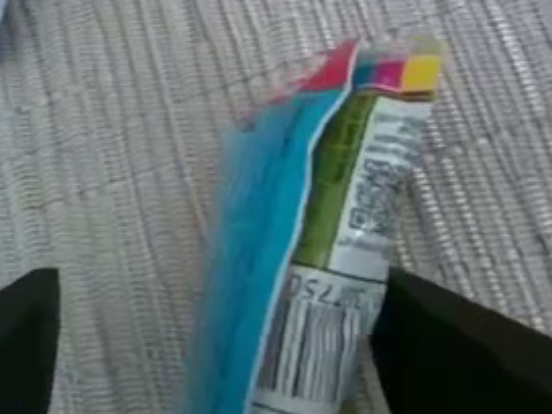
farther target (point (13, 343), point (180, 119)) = point (180, 119)
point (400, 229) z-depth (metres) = 0.12
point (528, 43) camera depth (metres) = 0.13
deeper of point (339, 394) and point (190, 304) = point (190, 304)
